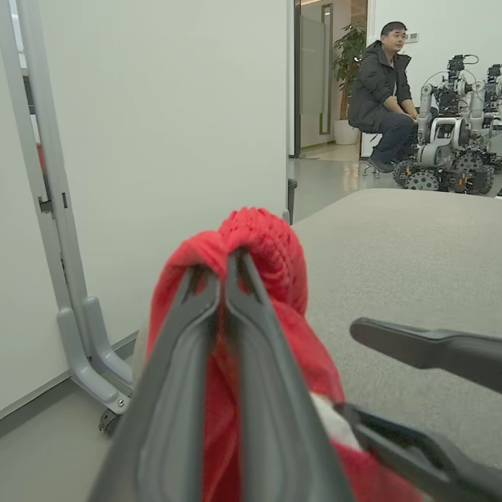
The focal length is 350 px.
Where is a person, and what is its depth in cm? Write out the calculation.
Pixel: (381, 93)
Opposite edges: (372, 43), (390, 171)
Span in pixels = √((390 - 372)² + (171 - 43)²) = 129 px
True span ≈ 106.4 cm
Distance from the camera = focal length × true span / span in pixels = 350 × 106.4 / 129 = 288.7 cm
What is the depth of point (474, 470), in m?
0.084
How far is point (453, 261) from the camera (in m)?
0.621
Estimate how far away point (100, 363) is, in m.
0.859
